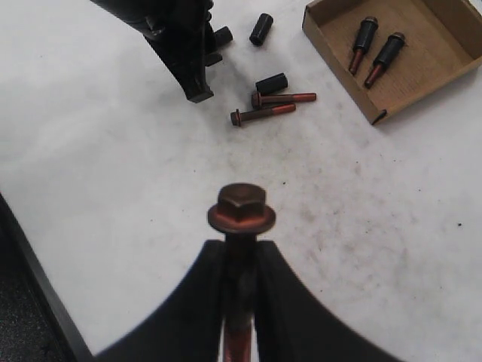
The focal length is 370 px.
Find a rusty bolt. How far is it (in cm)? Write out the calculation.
Location: (242, 211)
Endpoints: (211, 208), (270, 208)
Apparent span = 270 - 211 = 59 px
Real span ≈ 1.7 cm
Distance = focal length * real span / apparent span = 370 * 1.7 / 59 = 10.7 cm
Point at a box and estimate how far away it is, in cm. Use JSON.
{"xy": [442, 29], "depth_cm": 44.0}
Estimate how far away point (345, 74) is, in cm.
40.2
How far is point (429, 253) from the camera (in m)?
0.373
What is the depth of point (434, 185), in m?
0.392
